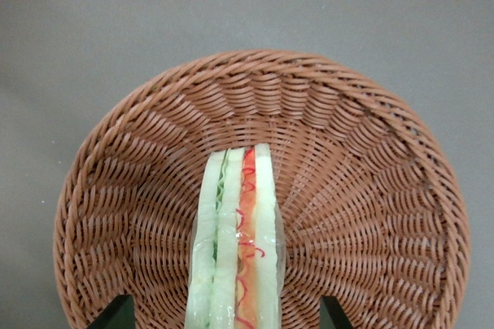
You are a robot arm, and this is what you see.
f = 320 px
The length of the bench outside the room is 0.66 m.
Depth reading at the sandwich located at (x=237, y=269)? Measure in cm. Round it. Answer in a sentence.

The camera's distance to the sandwich located at (x=237, y=269) comes out to 17 cm.

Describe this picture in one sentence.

A wrapped sandwich-like item with pale, green and orange-red layers lies in a round reddish-brown wicker basket on a plain grey surface.

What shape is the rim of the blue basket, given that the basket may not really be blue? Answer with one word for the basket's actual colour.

Brown

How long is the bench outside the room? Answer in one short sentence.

The bench outside the room is 0.66 m long.

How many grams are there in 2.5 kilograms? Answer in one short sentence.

There are 2500 grams in 2.5 kilograms.

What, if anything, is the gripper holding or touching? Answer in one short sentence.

The gripper doesn't appear to be holding anything.

